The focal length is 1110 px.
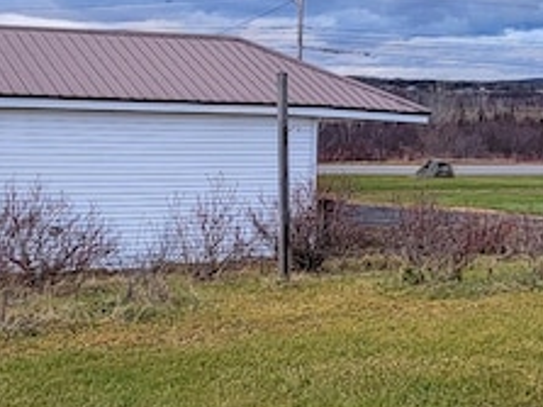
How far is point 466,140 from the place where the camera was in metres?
60.8

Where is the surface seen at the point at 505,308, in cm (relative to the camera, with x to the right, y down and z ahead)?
(205, 92, 968)

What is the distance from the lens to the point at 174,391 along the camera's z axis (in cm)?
663

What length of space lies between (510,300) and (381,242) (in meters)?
3.99

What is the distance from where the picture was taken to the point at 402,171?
1801 inches

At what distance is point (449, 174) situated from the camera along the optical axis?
1650 inches

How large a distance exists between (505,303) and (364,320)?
158 cm

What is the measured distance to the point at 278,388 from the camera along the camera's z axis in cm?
668

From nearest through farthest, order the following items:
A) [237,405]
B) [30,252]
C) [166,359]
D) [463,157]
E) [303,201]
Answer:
[237,405] → [166,359] → [30,252] → [303,201] → [463,157]

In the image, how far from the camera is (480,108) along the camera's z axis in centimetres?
7688

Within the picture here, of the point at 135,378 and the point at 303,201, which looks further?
the point at 303,201

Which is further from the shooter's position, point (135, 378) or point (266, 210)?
point (266, 210)

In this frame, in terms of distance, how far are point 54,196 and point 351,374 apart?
8.33 meters

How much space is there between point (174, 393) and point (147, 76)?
9.56 m

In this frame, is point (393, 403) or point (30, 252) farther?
point (30, 252)

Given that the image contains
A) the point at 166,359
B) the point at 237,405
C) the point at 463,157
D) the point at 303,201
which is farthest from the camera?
the point at 463,157

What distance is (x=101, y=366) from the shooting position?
24.1 feet

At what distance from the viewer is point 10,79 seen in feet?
47.5

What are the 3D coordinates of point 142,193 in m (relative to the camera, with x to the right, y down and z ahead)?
(-1.74, -0.14, 15.10)

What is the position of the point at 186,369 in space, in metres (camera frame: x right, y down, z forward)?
(-0.54, 1.06, 7.22)

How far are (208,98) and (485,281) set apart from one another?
5.35 metres

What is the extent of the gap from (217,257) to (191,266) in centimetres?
92

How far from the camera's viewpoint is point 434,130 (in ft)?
207
